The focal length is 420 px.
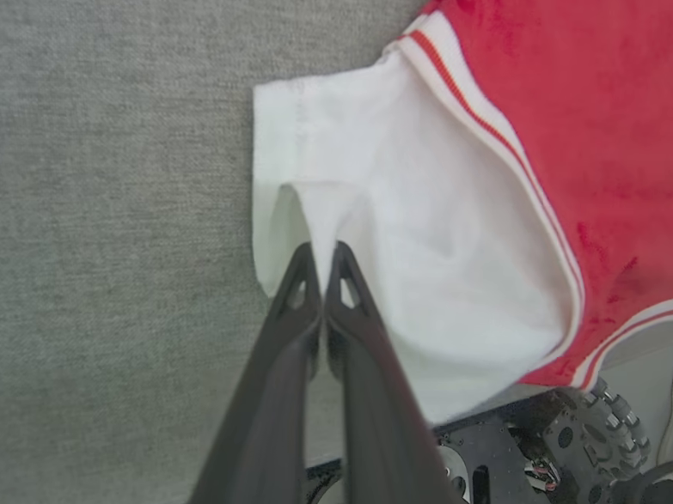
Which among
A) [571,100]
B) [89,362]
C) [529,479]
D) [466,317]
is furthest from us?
[529,479]

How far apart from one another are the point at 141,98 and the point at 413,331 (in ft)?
0.344

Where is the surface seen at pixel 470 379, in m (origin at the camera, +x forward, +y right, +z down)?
(0.149, 0.046, 0.043)

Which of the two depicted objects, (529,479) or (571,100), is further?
(529,479)

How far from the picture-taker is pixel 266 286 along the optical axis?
13.2 centimetres

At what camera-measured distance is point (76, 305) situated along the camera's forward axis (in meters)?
0.111

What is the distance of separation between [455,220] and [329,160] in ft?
0.161

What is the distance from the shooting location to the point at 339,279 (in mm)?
92

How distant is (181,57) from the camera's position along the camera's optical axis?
107mm

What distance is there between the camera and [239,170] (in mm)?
121

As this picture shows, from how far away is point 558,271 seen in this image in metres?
0.154

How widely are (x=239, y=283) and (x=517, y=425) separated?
0.416 m

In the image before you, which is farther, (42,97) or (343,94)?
(343,94)

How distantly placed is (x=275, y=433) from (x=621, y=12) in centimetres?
20.8

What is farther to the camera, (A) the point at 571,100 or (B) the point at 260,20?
(A) the point at 571,100

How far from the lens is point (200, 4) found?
0.350ft

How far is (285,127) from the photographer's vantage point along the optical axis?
0.120 m

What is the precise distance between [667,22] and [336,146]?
0.170m

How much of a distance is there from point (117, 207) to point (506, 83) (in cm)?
13.6

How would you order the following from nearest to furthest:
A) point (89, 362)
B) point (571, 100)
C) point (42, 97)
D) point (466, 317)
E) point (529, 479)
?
point (42, 97) < point (89, 362) < point (466, 317) < point (571, 100) < point (529, 479)

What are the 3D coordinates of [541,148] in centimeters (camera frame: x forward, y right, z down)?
(16.2, 7.7, -3.9)

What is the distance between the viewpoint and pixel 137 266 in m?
0.116

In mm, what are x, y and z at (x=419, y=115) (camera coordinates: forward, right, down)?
(135, 26, -44)
